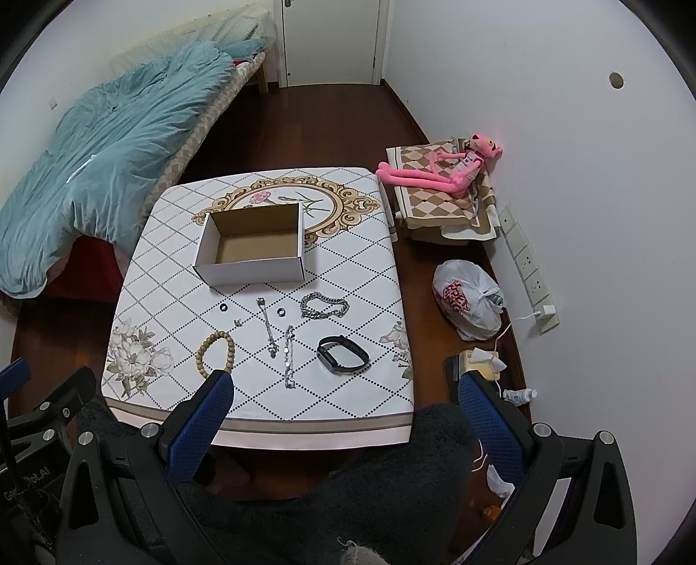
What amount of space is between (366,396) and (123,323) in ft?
1.594

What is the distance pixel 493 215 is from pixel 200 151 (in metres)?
1.703

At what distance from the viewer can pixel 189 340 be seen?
1.310ft

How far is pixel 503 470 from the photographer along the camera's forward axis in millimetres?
63

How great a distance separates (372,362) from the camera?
0.398 meters

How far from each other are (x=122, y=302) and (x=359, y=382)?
1.655 feet

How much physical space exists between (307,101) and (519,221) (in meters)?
1.856

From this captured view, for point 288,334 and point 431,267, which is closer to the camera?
point 288,334

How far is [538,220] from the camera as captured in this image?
62.9cm

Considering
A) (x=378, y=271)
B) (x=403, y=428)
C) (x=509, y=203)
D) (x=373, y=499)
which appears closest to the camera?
(x=373, y=499)

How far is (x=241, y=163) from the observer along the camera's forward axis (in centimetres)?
130.5

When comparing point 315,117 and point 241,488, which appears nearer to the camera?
point 241,488

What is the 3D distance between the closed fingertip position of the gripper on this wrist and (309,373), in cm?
27.6

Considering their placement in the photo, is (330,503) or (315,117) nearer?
(330,503)

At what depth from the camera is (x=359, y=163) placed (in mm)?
1321

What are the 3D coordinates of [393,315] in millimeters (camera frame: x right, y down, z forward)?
(79, 32, 435)

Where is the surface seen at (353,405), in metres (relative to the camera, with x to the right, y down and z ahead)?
(0.011, 0.161, 0.369)

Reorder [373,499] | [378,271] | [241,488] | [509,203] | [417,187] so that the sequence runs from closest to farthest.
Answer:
[373,499] → [378,271] → [241,488] → [509,203] → [417,187]

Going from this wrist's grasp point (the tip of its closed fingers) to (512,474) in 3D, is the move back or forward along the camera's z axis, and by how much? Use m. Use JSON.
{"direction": "back", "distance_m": 0.071}

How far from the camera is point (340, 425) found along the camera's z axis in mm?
355

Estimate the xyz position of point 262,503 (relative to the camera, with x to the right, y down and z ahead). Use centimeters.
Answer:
(-12.9, 32.3, 30.8)

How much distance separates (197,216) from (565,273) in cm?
94.4

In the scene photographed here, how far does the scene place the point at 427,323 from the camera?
2.972 feet

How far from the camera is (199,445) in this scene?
73mm

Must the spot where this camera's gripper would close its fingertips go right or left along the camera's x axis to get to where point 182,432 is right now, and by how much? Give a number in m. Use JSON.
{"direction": "left", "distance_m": 0.053}

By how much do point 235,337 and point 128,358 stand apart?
0.771 ft

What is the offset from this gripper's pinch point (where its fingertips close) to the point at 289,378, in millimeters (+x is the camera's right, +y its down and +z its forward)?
(-85, 88, 254)
